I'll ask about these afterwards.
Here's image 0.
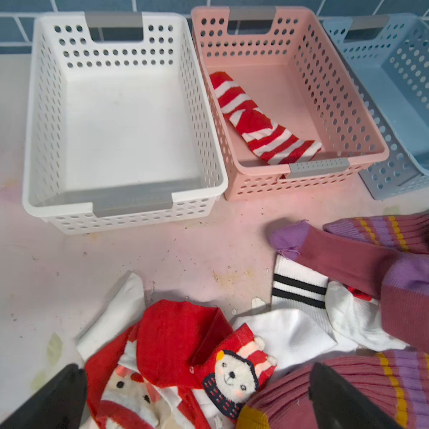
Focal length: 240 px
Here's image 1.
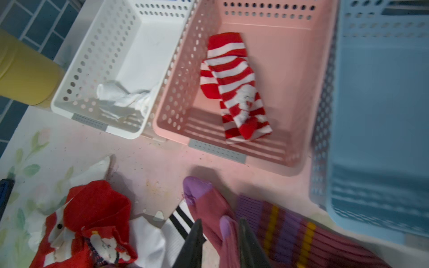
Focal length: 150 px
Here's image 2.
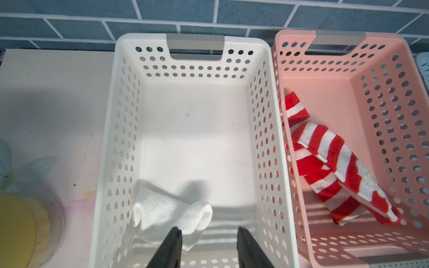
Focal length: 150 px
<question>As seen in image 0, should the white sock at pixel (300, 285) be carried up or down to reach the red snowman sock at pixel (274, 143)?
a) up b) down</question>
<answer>a</answer>
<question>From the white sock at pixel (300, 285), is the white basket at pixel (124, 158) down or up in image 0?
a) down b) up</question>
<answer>b</answer>
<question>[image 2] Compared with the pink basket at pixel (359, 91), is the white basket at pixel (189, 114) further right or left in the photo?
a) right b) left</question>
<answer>b</answer>
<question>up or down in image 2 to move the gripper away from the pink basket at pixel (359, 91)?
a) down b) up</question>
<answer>a</answer>
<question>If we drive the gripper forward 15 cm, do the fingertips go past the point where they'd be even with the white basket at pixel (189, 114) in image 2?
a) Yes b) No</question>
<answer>b</answer>
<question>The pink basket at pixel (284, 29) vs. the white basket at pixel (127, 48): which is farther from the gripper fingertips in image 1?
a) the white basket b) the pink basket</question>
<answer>a</answer>
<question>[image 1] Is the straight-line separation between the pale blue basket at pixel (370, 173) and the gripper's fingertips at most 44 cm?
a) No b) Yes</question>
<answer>b</answer>
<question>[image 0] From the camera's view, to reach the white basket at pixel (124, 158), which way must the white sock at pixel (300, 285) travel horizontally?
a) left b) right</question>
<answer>a</answer>
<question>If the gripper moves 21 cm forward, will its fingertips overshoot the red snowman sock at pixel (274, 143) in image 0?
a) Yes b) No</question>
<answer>b</answer>
